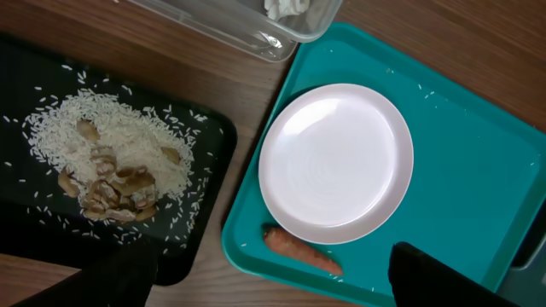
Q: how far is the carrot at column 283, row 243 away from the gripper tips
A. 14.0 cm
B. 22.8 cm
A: B
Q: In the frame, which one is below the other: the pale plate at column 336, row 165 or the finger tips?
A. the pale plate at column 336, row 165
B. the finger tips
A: B
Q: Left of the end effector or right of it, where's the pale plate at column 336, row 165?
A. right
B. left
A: A
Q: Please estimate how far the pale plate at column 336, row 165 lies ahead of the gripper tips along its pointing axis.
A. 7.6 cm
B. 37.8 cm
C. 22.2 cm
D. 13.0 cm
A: C
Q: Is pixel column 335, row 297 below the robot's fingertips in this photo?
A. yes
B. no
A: A
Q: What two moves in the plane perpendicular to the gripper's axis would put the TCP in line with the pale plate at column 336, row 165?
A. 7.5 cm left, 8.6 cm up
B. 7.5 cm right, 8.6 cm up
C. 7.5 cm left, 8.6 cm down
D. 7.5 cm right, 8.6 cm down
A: D
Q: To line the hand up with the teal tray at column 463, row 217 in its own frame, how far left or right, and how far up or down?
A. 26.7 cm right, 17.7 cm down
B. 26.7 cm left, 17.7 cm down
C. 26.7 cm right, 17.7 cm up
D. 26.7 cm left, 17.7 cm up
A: A
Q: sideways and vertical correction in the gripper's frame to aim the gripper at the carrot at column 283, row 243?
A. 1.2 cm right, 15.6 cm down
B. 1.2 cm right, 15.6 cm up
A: A
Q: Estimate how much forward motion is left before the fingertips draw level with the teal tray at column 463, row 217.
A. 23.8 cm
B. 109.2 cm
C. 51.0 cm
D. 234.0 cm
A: A
